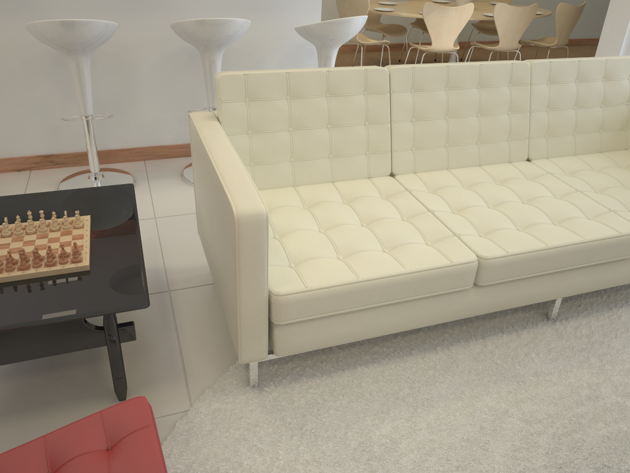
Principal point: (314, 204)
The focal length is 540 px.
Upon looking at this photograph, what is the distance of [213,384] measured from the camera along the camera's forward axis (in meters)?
1.95

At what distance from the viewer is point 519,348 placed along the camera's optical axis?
2.18 metres

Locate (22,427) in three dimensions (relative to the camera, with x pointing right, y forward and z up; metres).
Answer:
(-0.94, 1.76, -0.72)

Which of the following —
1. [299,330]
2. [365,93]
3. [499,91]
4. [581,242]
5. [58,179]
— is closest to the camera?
[299,330]

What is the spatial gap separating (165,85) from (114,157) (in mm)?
591

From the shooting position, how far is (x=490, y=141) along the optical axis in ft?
8.89

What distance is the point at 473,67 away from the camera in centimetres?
260

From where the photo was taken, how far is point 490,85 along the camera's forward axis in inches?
105

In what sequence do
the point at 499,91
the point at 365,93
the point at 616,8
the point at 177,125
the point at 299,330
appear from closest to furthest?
the point at 299,330 → the point at 365,93 → the point at 499,91 → the point at 177,125 → the point at 616,8

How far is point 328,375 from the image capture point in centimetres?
201

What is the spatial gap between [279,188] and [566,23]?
15.0 feet

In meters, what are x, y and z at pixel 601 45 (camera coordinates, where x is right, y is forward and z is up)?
(2.55, 4.86, 1.42)

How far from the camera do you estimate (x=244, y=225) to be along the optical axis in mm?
1588

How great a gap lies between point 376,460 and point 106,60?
2.79 metres

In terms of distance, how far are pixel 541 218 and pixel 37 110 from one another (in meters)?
2.94

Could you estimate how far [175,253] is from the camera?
2.71m

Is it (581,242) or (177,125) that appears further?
(177,125)

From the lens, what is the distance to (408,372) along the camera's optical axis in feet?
6.68

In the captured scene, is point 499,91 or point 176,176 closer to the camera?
point 499,91

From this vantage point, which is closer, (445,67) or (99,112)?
(445,67)

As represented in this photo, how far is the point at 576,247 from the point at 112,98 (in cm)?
281

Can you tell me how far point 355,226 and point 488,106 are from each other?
1.03 meters

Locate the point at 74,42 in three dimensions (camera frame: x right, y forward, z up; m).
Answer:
(-1.23, 2.79, 0.83)
